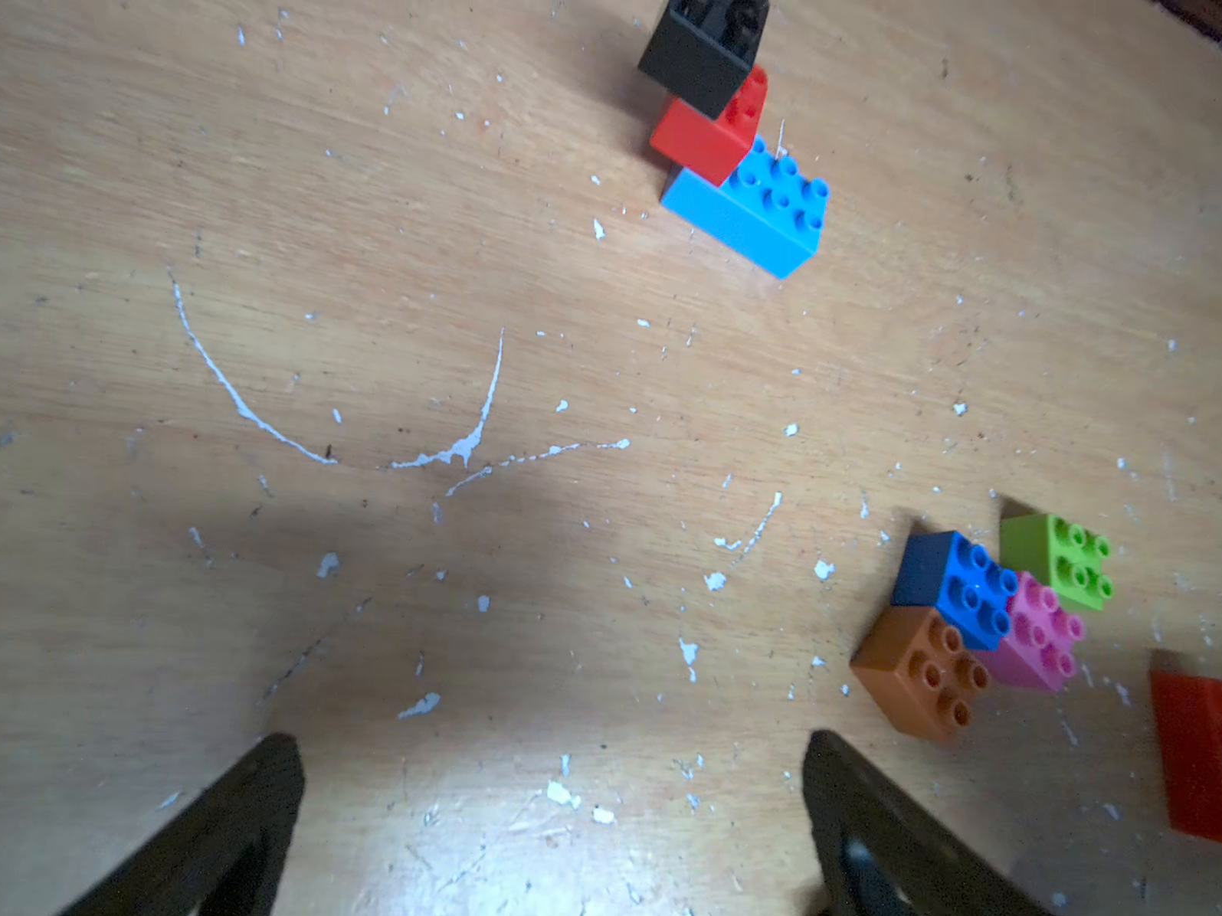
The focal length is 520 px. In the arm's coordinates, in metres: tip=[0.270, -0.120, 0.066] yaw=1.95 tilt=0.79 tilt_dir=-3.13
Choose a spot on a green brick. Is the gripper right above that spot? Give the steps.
Green brick: pixel (1061, 558)
Where the gripper would land: (469, 701)
Offset right in the image ~ 0.246 m
Offset up in the image ~ 0.043 m
Image right, in the arm's axes = (cos(yaw), sin(yaw)) = (cos(1.95), sin(1.95)) = (-0.370, 0.929)
Image up, in the arm's axes = (-sin(yaw), cos(yaw)) = (-0.929, -0.370)
Move = offset right * image right + offset up * image up = 0.246 * (-0.370, 0.929) + 0.043 * (-0.929, -0.370) = (-0.131, 0.213) m
Target = tip + move = (0.270, -0.120) + (-0.131, 0.213) = (0.139, 0.093) m
Length of the move = sqrt((-0.131)**2 + 0.213**2) = 0.250 m
Lined up (within 0.02 m)? 0.250 >= 0.02, so no
